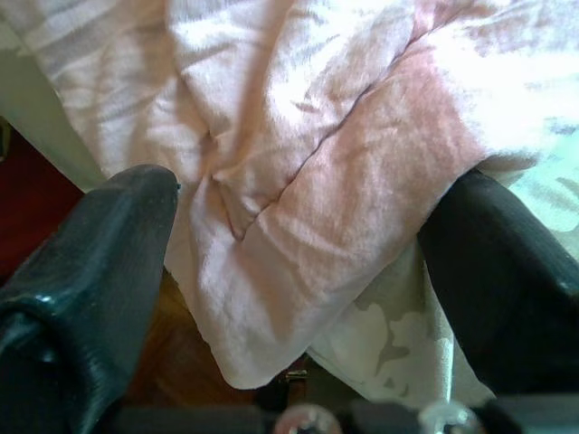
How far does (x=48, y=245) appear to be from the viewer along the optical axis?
0.06 metres

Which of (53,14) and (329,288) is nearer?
(329,288)

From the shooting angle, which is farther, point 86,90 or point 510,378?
point 86,90

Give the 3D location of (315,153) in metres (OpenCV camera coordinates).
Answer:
(0.007, -0.015, 0.087)

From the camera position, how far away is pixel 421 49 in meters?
0.08

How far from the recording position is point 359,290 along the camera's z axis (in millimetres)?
89

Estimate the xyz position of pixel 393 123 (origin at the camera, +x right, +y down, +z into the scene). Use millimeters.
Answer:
(23, -20, 78)

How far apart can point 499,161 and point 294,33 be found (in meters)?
0.05

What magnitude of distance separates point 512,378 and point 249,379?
0.222 ft

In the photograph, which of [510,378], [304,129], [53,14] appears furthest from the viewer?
[53,14]

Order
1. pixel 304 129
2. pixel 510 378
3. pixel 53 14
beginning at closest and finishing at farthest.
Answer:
pixel 510 378 < pixel 304 129 < pixel 53 14

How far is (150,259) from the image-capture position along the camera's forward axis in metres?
0.08

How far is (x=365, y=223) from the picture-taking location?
0.08 meters

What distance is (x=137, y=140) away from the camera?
112mm

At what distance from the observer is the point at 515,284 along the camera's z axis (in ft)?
0.20

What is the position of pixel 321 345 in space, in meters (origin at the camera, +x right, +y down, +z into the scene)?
(0.011, 0.043, 0.117)

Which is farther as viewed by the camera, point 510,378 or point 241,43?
point 241,43

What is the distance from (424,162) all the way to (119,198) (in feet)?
0.20

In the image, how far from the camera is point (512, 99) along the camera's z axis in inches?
2.97

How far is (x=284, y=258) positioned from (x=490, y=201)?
47 mm

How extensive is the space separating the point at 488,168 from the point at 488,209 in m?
0.01

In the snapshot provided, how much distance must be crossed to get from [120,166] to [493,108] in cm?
10.7

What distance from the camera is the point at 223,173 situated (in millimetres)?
98
